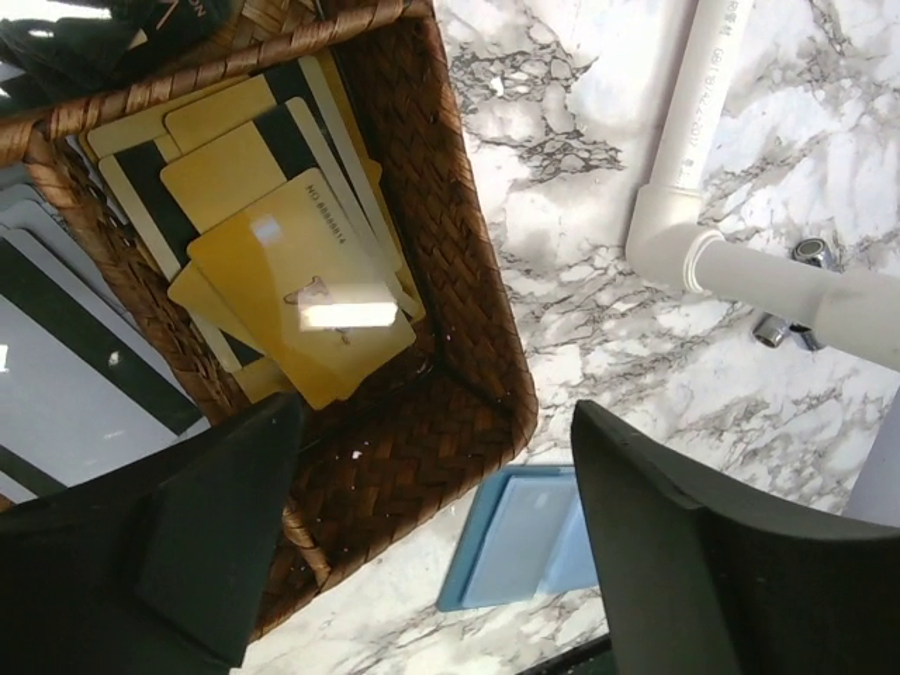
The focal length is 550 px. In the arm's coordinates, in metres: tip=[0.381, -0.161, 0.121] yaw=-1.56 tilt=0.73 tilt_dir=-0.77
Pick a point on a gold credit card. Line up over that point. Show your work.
Gold credit card: pixel (286, 256)
Where the gripper would land: (317, 321)
Gap right in the image ≈ -0.010 m
Gap up in the image ≈ 0.028 m
Image right, in the arm's axes = (cos(yaw), sin(yaw)) = (cos(-1.56), sin(-1.56)) = (0.011, -1.000)
Image up, in the arm's axes = (-sin(yaw), cos(yaw)) = (1.000, 0.011)
Move = gap right × image right + gap up × image up = -0.010 × (0.011, -1.000) + 0.028 × (1.000, 0.011) = (0.028, 0.010) m
Goal = tip + move = (0.381, -0.161) + (0.028, 0.010) = (0.409, -0.151) m
Distance to move = √(0.028² + 0.010²) = 0.030 m
Lined up to begin with (within 0.02 m)? 0.030 ≥ 0.02, so no
